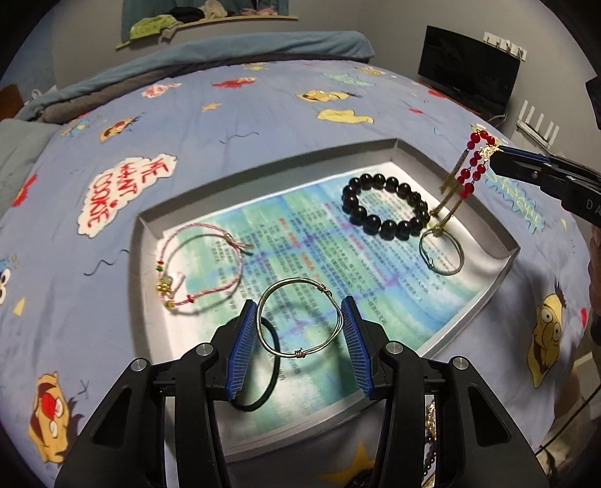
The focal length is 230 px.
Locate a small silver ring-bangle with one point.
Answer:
(443, 252)

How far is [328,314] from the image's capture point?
149 mm

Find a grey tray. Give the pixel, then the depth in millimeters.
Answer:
[482,241], 181 millimeters

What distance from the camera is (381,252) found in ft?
0.594

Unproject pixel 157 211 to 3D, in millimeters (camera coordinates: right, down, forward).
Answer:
(-123, -32, 170)

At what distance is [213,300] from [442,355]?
0.545ft

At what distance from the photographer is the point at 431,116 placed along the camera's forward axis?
0.418 metres

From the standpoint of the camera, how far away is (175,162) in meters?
0.256

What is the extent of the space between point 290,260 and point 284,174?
0.285 feet

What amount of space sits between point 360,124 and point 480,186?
0.214 metres

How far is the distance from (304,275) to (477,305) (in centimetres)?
12.7

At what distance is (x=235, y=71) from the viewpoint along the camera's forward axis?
62.6cm

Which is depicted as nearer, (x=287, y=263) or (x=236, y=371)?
(x=236, y=371)

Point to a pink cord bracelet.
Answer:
(203, 270)

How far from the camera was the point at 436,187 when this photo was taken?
0.719ft

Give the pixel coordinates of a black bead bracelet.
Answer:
(382, 211)

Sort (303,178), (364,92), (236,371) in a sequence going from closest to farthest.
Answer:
(236,371), (303,178), (364,92)

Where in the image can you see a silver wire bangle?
(298, 322)

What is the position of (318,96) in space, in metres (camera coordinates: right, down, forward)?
(0.038, -0.329, 0.423)

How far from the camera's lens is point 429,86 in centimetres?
111.4

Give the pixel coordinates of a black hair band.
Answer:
(262, 379)

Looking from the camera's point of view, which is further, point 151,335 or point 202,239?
point 202,239

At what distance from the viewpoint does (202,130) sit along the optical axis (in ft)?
1.032
